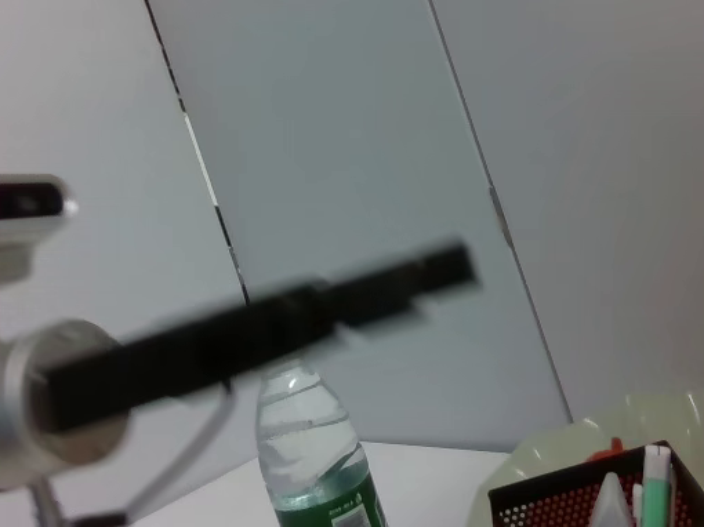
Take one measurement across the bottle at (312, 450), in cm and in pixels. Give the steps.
Real span ≈ 5.9 cm
Opposite edges: (259, 467), (358, 437)
Apparent span = √((358 − 259)² + (467 − 437)²) = 103 px
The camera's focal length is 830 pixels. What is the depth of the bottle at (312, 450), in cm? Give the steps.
Depth = focal length × real span ÷ apparent span = 830 × 5.9 ÷ 103 = 47.5 cm
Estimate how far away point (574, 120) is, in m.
0.552
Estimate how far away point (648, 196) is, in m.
0.528
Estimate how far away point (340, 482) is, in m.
0.467
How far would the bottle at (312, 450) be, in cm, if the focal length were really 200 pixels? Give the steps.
Depth = focal length × real span ÷ apparent span = 200 × 5.9 ÷ 103 = 11.5 cm
